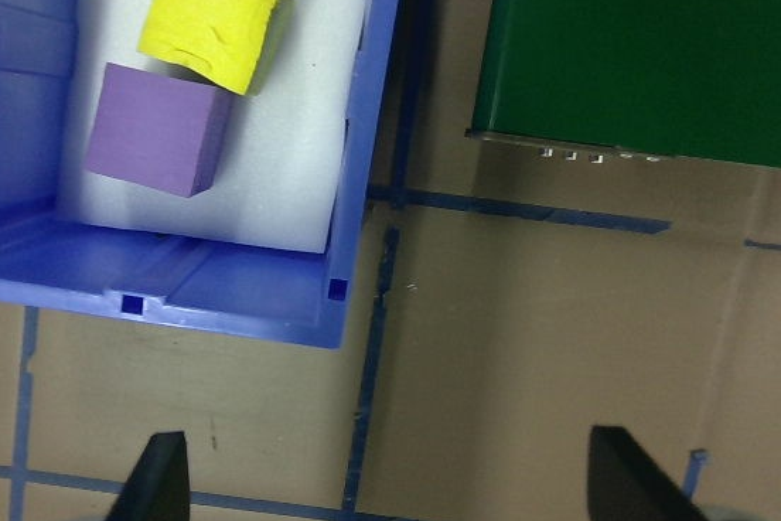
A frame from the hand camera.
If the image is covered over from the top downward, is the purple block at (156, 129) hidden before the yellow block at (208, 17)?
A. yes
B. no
B.
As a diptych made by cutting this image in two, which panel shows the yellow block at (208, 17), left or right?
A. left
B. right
A.
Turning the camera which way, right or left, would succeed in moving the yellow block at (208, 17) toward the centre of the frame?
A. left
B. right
A.
